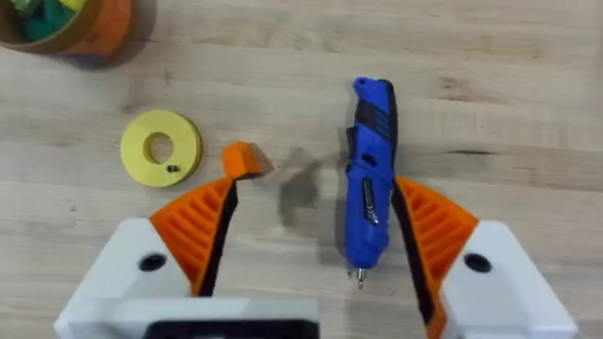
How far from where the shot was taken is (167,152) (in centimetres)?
40.8

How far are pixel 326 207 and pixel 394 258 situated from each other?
3.86 inches

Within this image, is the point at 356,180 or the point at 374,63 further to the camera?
the point at 374,63

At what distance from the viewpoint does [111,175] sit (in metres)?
0.412

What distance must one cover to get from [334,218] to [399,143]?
0.116 meters

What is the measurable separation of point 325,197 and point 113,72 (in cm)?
29.5

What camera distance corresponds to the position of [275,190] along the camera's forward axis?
40.5cm

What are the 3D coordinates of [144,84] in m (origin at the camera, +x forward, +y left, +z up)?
(0.412, 0.193, 0.096)

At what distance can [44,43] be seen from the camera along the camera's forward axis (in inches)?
12.46

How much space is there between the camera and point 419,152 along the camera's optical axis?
0.400m

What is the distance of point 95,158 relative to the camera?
0.413 m

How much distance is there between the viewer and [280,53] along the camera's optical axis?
0.407 metres

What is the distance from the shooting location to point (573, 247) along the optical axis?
0.392 m

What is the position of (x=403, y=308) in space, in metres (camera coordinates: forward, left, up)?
(0.399, -0.113, -0.167)

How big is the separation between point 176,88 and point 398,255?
1.071 ft

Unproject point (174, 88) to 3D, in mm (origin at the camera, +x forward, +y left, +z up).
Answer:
(411, 156, 90)

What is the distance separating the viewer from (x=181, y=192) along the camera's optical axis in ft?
1.346

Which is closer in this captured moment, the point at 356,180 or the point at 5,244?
the point at 356,180

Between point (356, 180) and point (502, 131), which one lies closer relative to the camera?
point (356, 180)

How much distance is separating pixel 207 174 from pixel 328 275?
185 mm

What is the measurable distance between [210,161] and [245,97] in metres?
0.086
